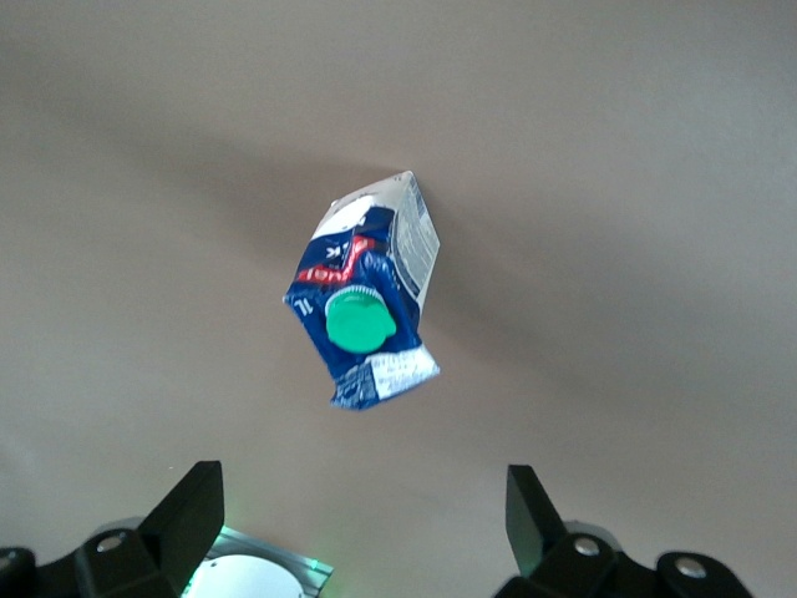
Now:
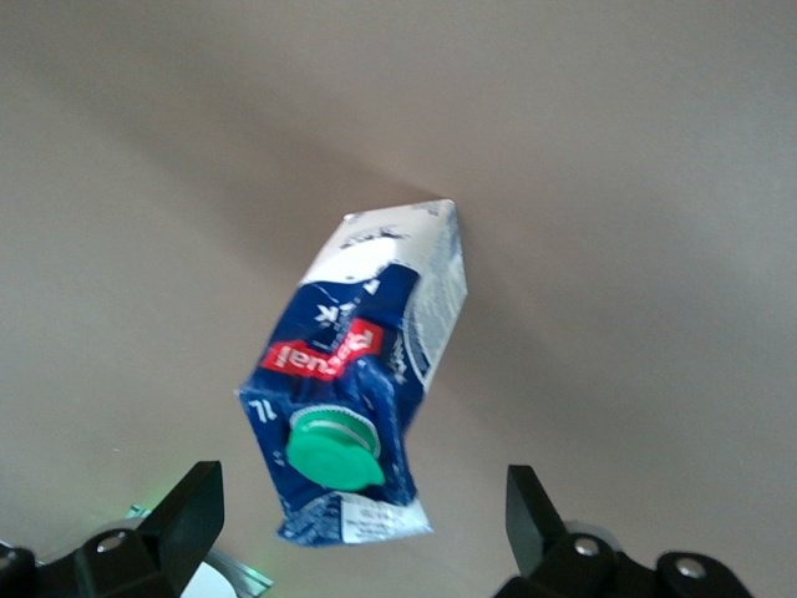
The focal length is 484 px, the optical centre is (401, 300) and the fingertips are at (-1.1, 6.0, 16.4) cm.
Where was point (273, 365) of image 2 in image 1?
[304, 279]
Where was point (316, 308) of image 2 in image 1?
[325, 250]
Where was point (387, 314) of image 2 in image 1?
[376, 233]
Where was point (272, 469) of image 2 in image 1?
[319, 348]
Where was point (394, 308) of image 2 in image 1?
[380, 228]
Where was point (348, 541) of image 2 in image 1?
[382, 397]
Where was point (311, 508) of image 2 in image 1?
[351, 375]
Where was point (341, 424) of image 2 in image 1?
[359, 297]
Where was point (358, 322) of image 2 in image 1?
[356, 237]
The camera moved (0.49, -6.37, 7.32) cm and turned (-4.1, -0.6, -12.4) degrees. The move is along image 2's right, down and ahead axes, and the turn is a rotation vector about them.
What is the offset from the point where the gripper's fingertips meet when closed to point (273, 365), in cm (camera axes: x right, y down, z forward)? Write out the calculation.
Same point in image 1: (304, 279)
Lens distortion: small
Corrected for the turn = (304, 279) rotated by (4.1, 0.6, 12.4) degrees = (319, 225)
Disparity in y = 225 - 365 = -140 px
Pixels from centre = 225 - 300 = -75 px
Depth = (focal length × move down - pixels from centre × move ahead) / disparity = (484 × (-6.37) - (-75) × 7.32) / (-140) = (-3083.08 - (-549)) / (-140) = -2534.08 / (-140) = 18.1 cm
Right of the camera = (x - centre x) × depth / focal length = (273 - 401) × 18.1 / 484 = -4.8 cm
Down from the camera = (y - centre y) × depth / focal length = (365 - 300) × 18.1 / 484 = 2.4 cm
Offset = (right, down, depth) - fingertips = (-4.8, 2.4, 18.1) - (-1.1, 6.0, 16.4) = (-3.7, -3.6, 1.7) cm
Between the fingers? no
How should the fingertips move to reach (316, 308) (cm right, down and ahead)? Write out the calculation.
Same point in image 1: (325, 250)
Lens distortion: small
Corrected for the turn = (325, 250) rotated by (4.1, 0.6, 12.4) degrees = (346, 200)
Disparity in y = 200 - 308 = -108 px
Pixels from centre = 200 - 300 = -100 px
Depth = (focal length × move down - pixels from centre × move ahead) / disparity = (484 × (-6.37) - (-100) × 7.32) / (-108) = (-3083.08 - (-732)) / (-108) = -2351.08 / (-108) = 21.8 cm
Right of the camera = (x - centre x) × depth / focal length = (316 - 401) × 21.8 / 484 = -3.8 cm
Down from the camera = (y - centre y) × depth / focal length = (308 - 300) × 21.8 / 484 = 0.4 cm
Offset = (right, down, depth) - fingertips = (-3.8, 0.4, 21.8) - (-1.1, 6.0, 16.4) = (-2.7, -5.6, 5.4) cm
Between the fingers? no
